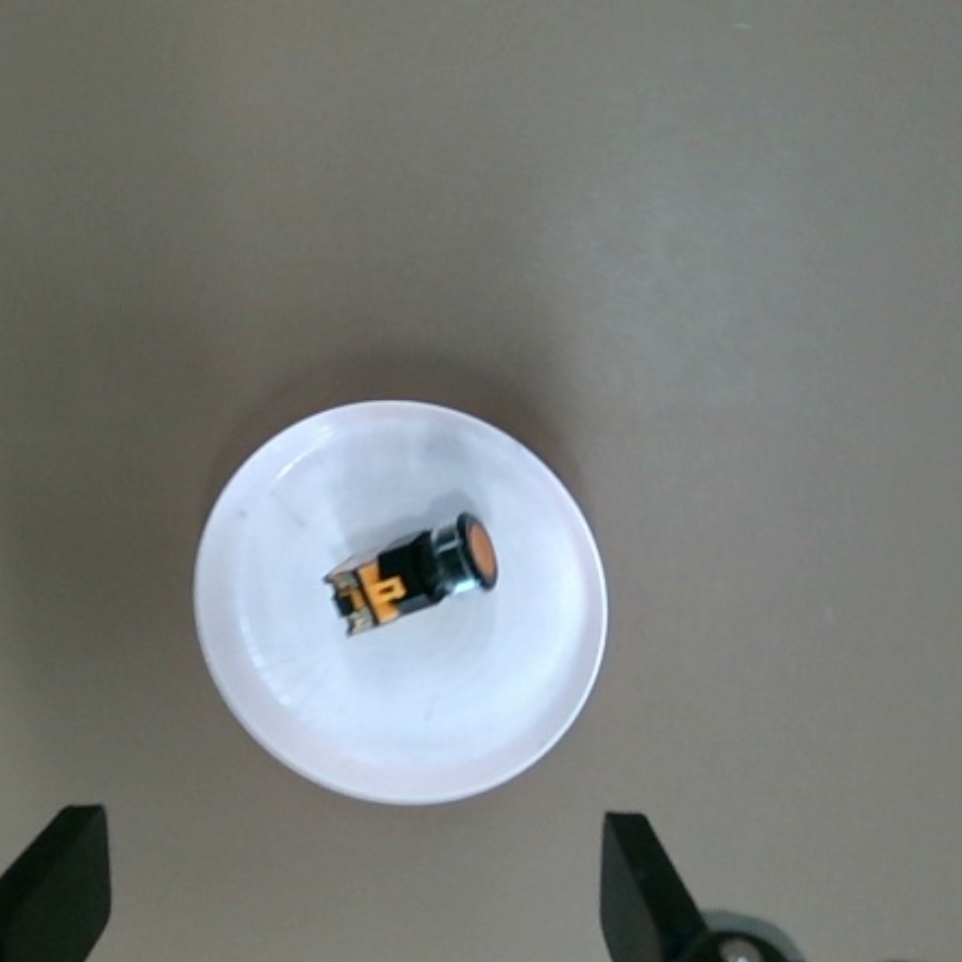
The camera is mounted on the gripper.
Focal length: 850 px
### How far from the camera would you say the white plate located at (425,708) is? Give it in mm. Reply in plain English.
The depth is 397 mm.

### width of the white plate located at (425,708)? Give it in mm. Reply in plain English.
roughly 186 mm

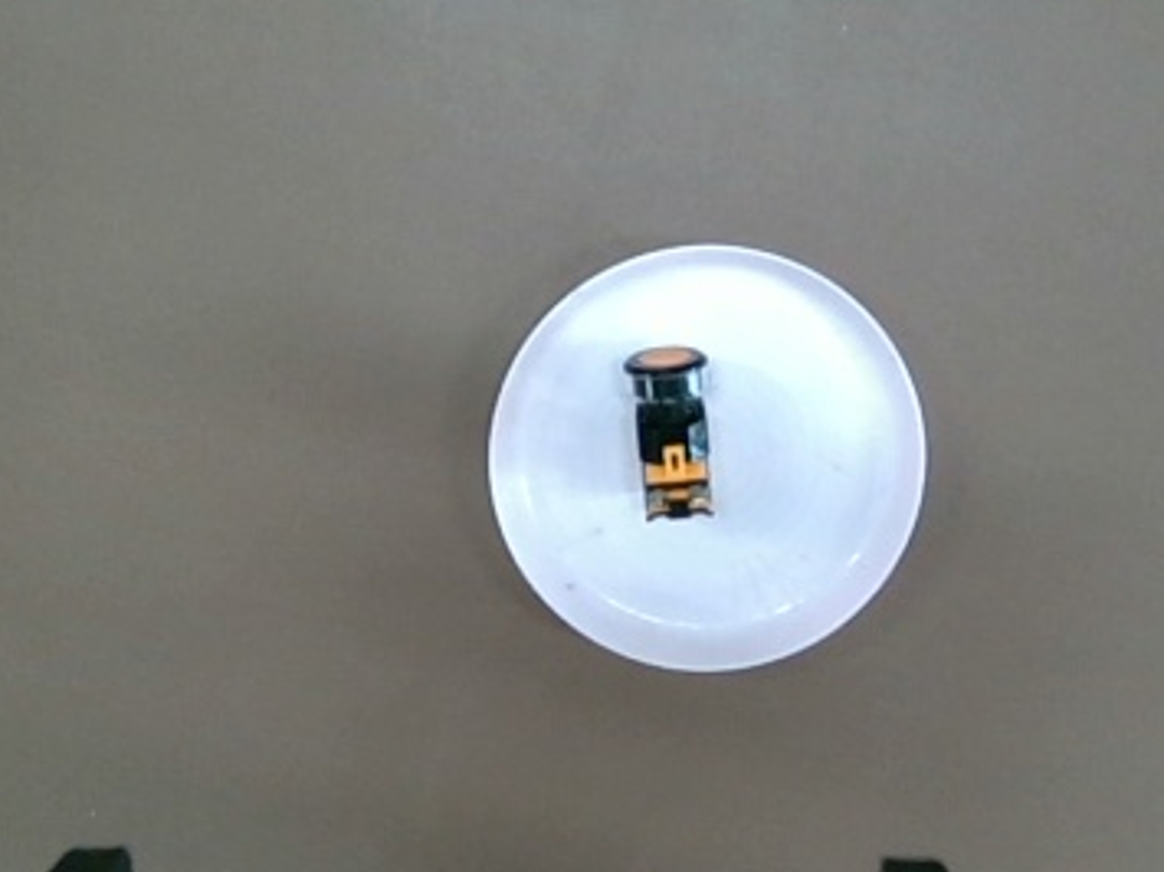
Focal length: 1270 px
### How far from the camera would you say the white plate located at (808,391) is? Give it in mm. Reply in plain English.
The depth is 548 mm.

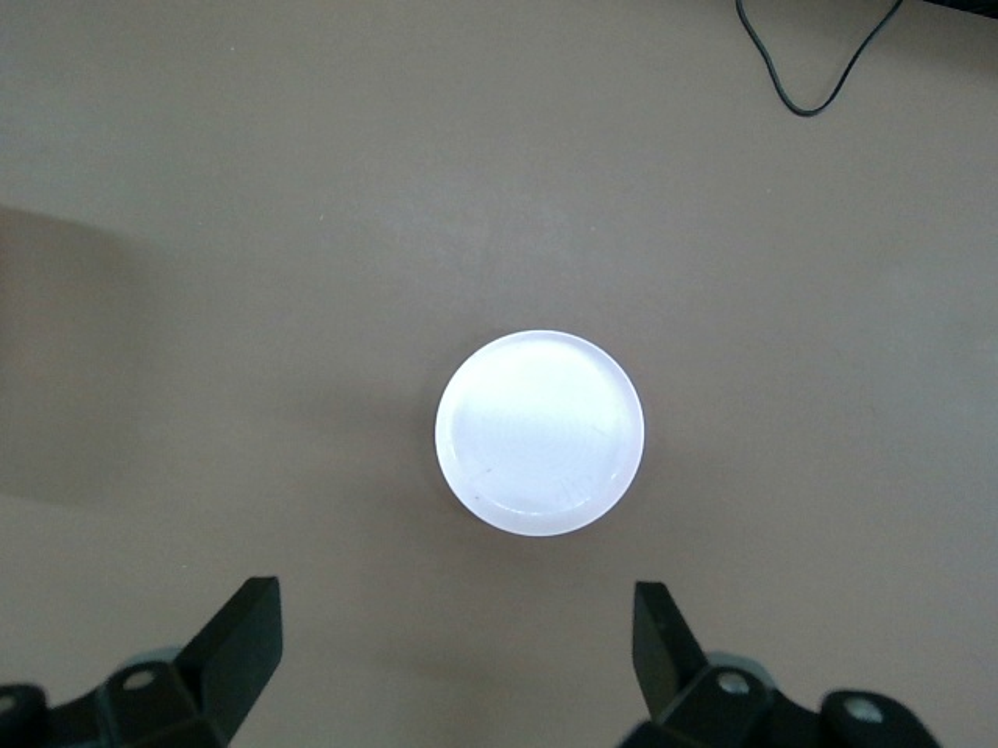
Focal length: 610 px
### How far from the camera would you say the white plate located at (538,416) is? Give it in mm. Reply in plain English.
The depth is 548 mm.

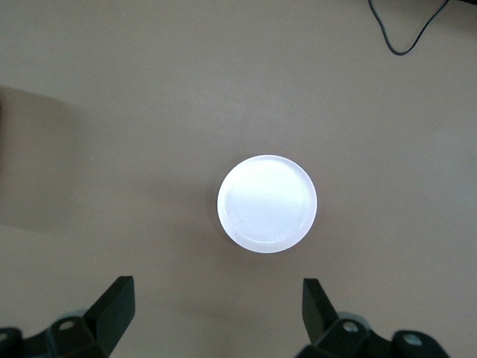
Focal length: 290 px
### How far from the camera would you say the white plate located at (267,201) is? Give it in mm. Reply in plain English.
The depth is 550 mm.

